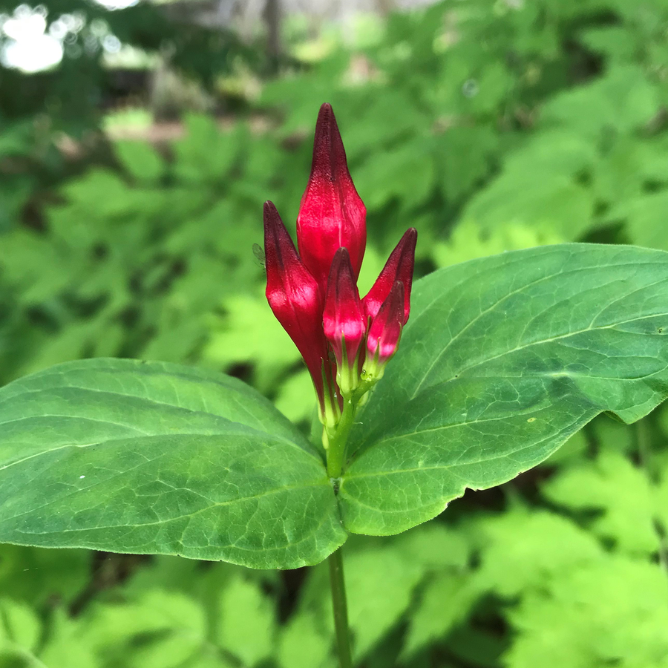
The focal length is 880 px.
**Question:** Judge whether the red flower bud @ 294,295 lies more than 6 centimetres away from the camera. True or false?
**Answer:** true

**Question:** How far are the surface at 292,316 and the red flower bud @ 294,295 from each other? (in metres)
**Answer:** Estimated: 0.003 metres.

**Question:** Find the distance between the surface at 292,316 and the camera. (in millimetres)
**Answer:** Around 126 millimetres.

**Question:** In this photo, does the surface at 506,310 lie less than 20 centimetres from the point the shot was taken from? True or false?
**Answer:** true

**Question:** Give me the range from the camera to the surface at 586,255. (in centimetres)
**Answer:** Approximately 13.2 centimetres.

